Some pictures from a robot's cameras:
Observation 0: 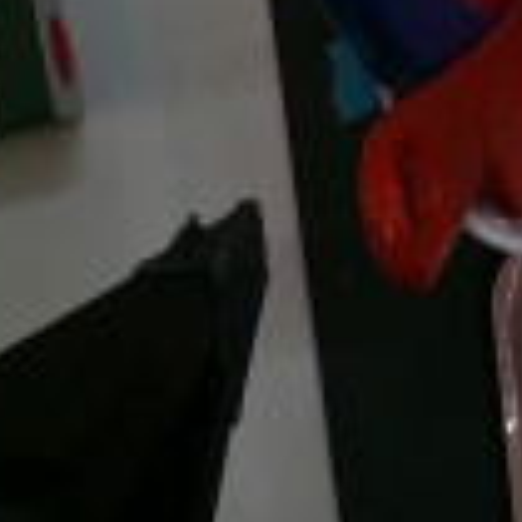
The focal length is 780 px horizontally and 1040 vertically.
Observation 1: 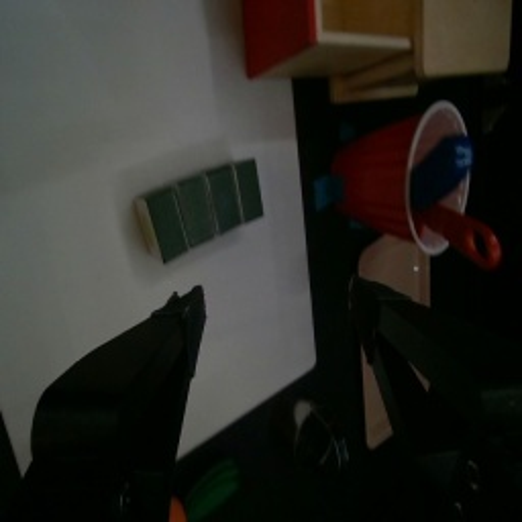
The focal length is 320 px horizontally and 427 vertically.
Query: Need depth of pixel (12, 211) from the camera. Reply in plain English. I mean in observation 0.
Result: I'd say 30.5 centimetres.
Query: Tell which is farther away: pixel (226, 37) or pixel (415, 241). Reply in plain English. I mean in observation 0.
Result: That's pixel (226, 37).
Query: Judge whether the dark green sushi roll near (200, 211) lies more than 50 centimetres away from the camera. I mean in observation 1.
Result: no
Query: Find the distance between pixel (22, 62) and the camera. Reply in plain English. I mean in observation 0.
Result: Somewhere near 26.1 centimetres.
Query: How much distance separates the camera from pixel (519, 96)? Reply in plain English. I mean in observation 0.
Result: About 23.1 centimetres from the camera.
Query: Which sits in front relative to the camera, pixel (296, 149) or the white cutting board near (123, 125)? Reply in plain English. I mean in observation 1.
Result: The white cutting board near (123, 125) is closer.
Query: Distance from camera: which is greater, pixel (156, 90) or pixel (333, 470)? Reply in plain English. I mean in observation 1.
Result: Pixel (333, 470) is further.
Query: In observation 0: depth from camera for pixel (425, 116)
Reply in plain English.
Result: Somewhere near 14.5 centimetres.
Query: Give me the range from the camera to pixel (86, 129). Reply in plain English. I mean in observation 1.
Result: About 22.3 centimetres.
